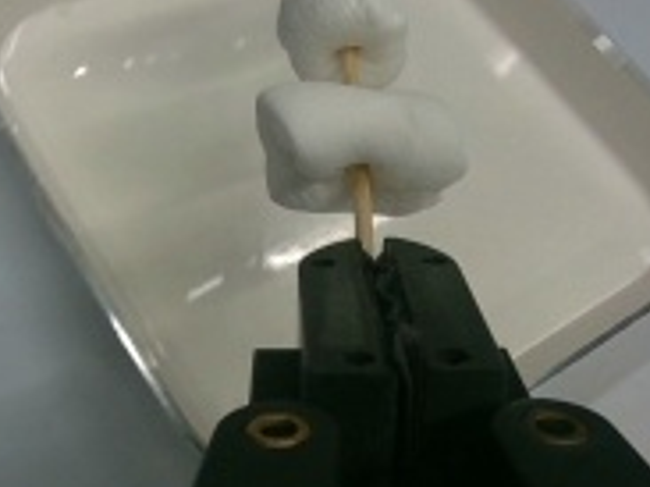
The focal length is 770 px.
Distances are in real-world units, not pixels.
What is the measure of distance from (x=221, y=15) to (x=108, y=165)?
5.8cm

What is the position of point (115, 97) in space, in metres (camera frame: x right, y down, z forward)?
(-0.051, -0.035, 0.187)

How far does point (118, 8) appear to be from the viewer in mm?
202

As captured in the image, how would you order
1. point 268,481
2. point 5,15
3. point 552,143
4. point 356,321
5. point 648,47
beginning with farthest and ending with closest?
point 648,47, point 552,143, point 5,15, point 356,321, point 268,481

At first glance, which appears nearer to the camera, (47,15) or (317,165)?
(317,165)

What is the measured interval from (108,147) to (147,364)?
6.4 cm

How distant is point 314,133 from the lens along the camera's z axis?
94 millimetres

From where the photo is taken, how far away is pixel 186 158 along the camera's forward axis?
0.182m

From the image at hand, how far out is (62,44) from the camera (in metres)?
0.191

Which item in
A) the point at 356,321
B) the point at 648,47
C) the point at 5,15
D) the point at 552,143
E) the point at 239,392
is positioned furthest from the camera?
the point at 648,47

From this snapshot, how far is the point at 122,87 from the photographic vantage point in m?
0.189

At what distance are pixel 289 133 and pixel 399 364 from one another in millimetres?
32

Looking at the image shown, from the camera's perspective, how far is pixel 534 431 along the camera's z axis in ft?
0.239

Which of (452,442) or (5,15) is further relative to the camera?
(5,15)

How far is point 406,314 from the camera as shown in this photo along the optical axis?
0.296ft

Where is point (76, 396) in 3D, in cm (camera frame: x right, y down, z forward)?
(-4.9, 3.0, 14.8)

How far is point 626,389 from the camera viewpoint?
178 mm

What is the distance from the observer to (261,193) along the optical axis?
182 mm

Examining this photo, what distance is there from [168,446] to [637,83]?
0.489ft

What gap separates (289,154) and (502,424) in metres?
0.042

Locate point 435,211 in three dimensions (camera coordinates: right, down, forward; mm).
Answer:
(27, -8, 191)

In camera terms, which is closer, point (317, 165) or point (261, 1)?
point (317, 165)

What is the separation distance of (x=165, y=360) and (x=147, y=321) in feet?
0.033
